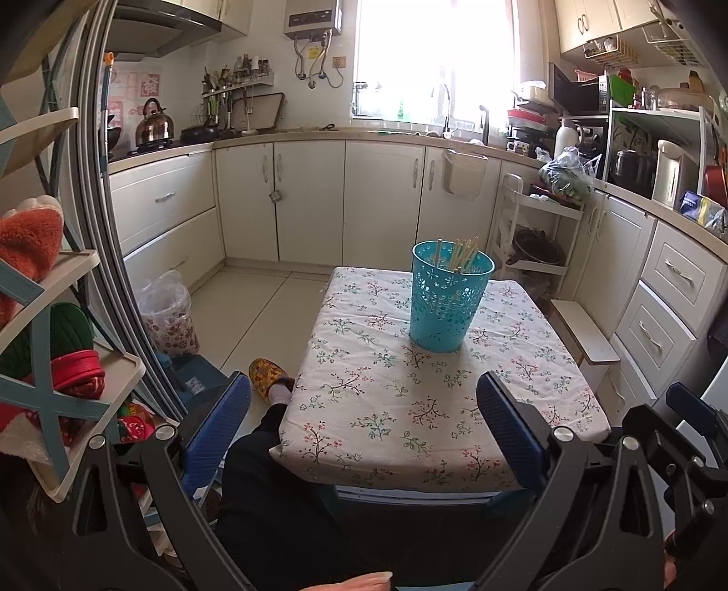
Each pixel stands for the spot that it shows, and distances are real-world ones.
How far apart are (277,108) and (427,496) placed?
2.077 meters

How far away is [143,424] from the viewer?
0.316 metres

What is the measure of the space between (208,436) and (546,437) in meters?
0.105

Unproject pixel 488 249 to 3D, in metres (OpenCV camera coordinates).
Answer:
(0.640, -0.230, 1.300)

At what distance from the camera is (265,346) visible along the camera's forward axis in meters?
1.061

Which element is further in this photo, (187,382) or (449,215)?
(449,215)

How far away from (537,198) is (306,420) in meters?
1.089

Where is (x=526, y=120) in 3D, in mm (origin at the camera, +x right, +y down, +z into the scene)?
(894, -952, 1103)

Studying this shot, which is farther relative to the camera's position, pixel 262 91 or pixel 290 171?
pixel 262 91

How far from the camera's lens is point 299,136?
1.161m

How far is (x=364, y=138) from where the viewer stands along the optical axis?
1138mm

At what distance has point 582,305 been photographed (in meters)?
0.933

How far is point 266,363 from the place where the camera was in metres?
0.860

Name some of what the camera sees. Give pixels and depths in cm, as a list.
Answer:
- small table (409,409): 35.4 cm
- turquoise basket (451,301): 39.8 cm

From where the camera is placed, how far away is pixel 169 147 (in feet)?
3.169

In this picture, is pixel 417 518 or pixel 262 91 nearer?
pixel 417 518

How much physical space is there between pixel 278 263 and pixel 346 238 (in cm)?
43.1

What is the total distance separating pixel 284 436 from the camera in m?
0.303
